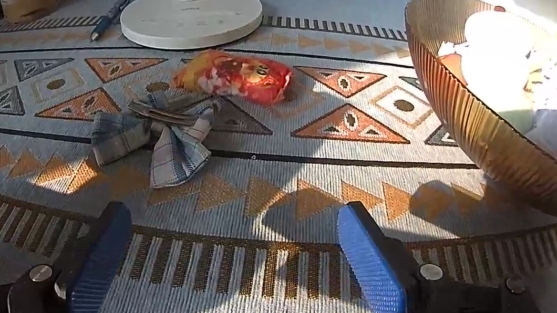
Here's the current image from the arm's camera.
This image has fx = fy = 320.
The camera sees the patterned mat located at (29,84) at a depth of 26 cm.
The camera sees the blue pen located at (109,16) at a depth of 35 cm.
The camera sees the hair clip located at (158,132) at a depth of 20 cm.
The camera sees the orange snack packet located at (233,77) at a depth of 23 cm.
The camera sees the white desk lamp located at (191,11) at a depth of 33 cm.
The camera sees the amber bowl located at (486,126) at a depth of 13 cm.
